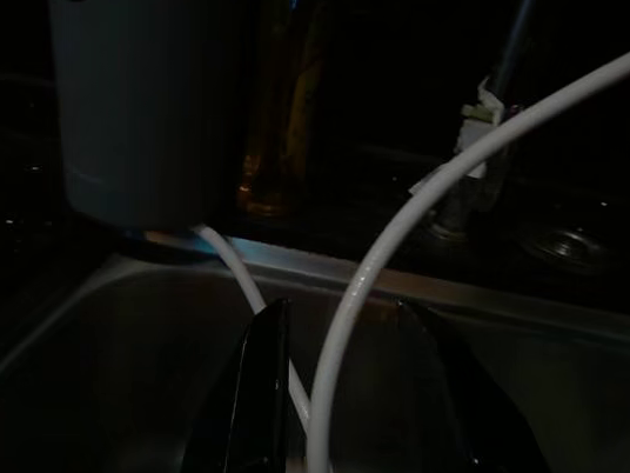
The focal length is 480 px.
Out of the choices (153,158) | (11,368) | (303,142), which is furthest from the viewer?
(303,142)

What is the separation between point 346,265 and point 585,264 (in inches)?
8.31

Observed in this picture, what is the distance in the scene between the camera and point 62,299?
0.294 meters

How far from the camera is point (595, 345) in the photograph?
367 millimetres

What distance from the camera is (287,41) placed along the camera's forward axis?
1.097 ft

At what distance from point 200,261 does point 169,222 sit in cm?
4.1

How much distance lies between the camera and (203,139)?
32.3 centimetres

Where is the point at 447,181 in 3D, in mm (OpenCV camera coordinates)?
(71, -29, 253)

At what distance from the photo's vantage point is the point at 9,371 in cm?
24.6

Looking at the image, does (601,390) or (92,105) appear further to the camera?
(601,390)

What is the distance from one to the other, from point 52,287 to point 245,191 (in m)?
0.163

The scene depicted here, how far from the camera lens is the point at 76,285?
309mm

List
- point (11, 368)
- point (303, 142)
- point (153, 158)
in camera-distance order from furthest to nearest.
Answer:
1. point (303, 142)
2. point (153, 158)
3. point (11, 368)

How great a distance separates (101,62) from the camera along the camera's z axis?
0.280m

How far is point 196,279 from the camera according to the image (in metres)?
0.358

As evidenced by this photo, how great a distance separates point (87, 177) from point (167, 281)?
0.093 metres

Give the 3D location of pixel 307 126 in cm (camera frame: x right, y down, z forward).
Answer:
(-0.6, -8.7, 37.5)

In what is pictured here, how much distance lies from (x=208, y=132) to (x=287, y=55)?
3.18 inches

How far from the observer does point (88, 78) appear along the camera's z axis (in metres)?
0.286

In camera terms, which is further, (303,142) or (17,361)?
(303,142)

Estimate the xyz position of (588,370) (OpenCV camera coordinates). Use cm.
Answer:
(21.5, 10.5, 37.0)

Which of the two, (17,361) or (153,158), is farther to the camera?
(153,158)

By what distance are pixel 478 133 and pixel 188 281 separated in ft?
0.832
